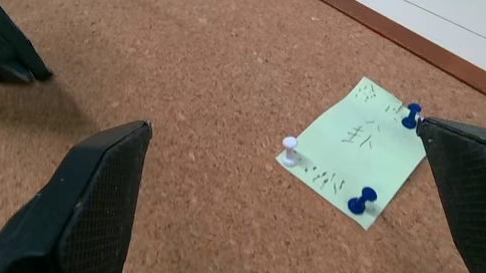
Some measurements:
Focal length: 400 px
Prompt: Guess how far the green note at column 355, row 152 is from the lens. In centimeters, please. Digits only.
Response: 18.4

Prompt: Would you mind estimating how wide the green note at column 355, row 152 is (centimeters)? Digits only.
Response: 4.9

